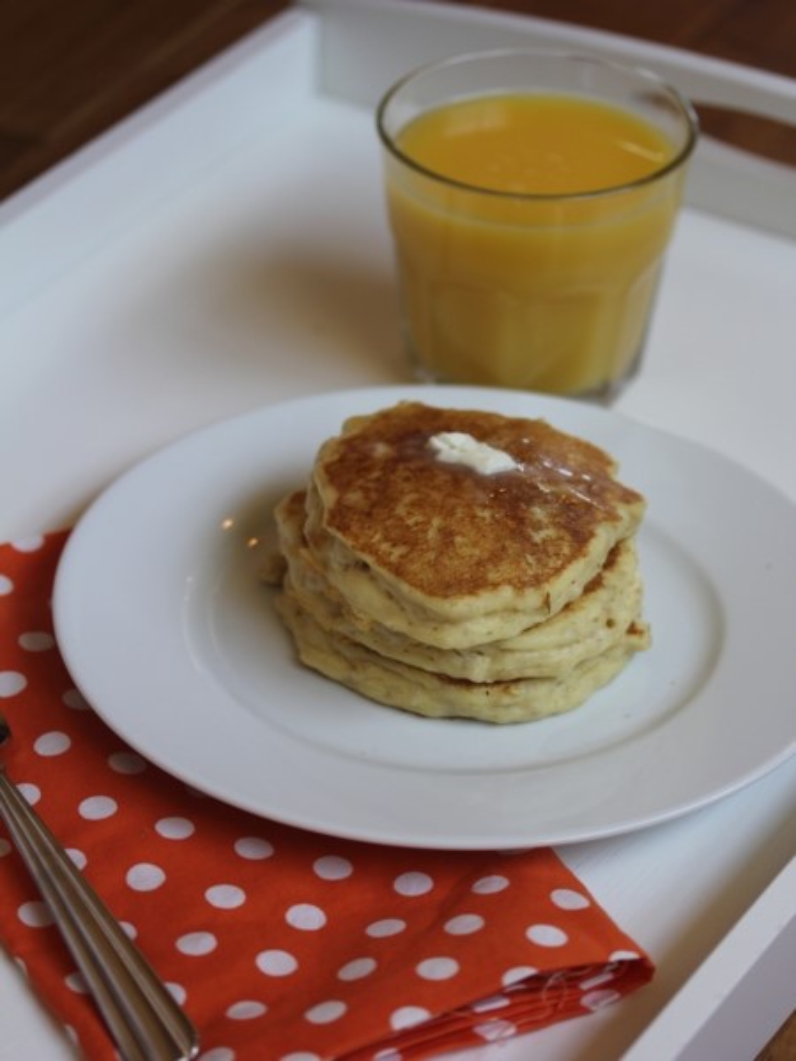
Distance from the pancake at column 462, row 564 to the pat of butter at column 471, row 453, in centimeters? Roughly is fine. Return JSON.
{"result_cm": 4}

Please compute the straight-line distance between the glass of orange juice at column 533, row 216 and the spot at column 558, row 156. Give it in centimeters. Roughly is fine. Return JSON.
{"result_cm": 5}

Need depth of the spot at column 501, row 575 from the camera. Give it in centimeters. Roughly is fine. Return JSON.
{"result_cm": 59}

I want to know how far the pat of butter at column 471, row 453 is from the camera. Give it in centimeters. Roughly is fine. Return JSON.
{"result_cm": 61}

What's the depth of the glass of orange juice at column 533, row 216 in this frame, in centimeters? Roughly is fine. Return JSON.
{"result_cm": 69}

